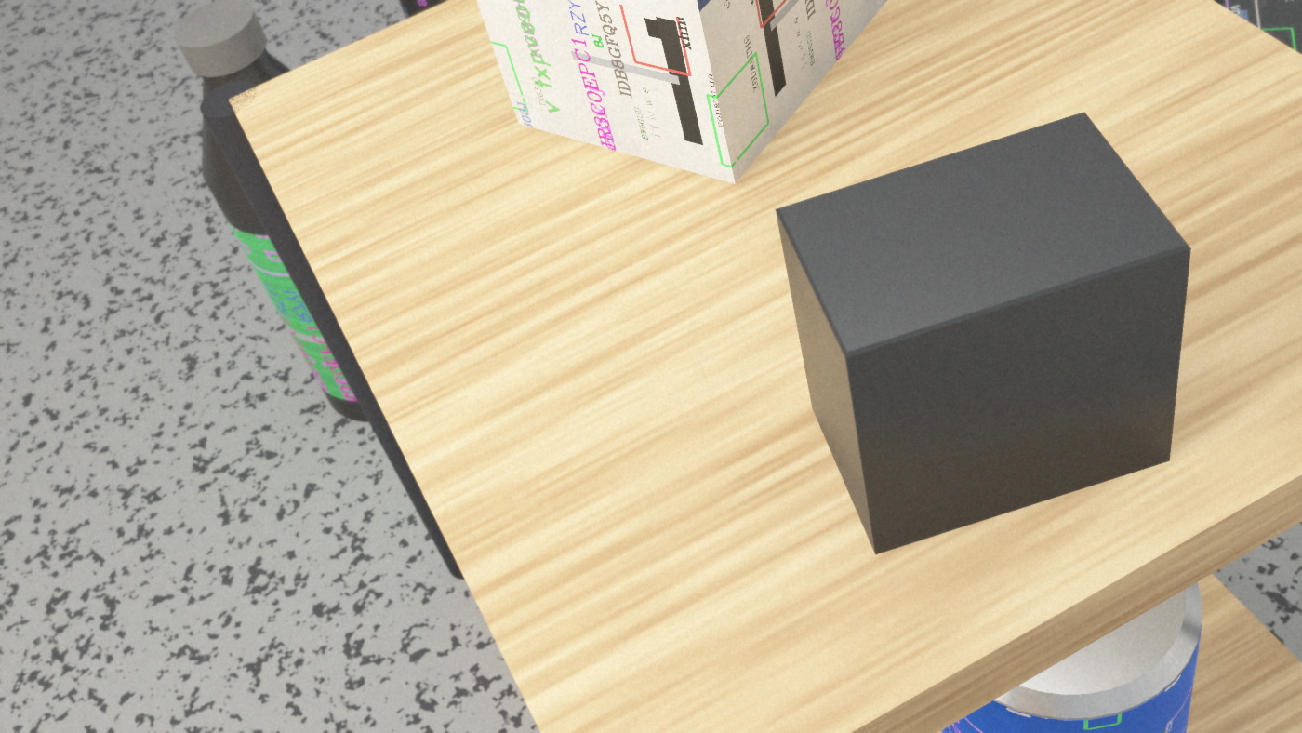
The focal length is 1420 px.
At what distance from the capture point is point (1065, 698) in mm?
335

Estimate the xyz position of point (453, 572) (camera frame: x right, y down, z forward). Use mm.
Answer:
(-79, 82, 566)

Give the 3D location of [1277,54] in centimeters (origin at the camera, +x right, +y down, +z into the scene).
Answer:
(14.4, -7.2, 32.8)

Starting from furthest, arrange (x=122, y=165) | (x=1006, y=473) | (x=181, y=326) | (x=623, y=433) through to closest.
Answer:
(x=122, y=165), (x=181, y=326), (x=623, y=433), (x=1006, y=473)

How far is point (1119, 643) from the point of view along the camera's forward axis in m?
0.341

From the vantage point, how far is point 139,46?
901 millimetres

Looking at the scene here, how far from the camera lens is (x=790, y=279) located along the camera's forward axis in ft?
0.834

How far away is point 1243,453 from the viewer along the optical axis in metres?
0.257

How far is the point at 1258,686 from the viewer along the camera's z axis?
45.4cm

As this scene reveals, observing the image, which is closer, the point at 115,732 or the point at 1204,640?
the point at 1204,640

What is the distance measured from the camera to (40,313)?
2.421ft

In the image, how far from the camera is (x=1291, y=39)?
2.067ft

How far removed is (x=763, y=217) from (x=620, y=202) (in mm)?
36

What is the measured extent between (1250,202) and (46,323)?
2.016 feet

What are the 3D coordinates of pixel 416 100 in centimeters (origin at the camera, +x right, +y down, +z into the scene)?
(-6.4, -7.2, 38.5)

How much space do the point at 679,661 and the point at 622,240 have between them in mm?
114

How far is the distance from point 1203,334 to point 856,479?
8.0 centimetres

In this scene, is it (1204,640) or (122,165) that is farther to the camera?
(122,165)

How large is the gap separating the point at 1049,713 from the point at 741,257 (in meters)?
0.131

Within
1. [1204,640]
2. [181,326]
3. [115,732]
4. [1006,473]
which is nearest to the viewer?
[1006,473]

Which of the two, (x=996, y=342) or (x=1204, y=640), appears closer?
(x=996, y=342)

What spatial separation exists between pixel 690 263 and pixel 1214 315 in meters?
0.110

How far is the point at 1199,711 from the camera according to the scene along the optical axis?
0.453 meters
